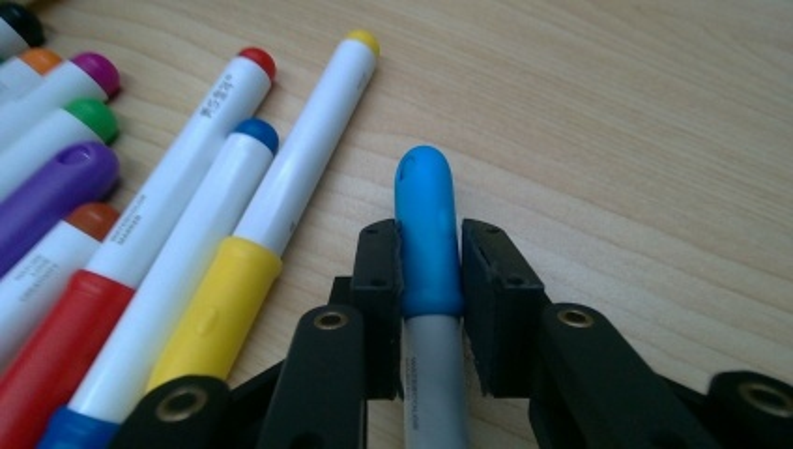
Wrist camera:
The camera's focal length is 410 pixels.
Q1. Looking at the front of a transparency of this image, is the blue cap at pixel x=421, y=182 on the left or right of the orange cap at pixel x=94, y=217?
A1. right

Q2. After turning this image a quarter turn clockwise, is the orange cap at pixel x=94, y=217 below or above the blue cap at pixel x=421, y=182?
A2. above

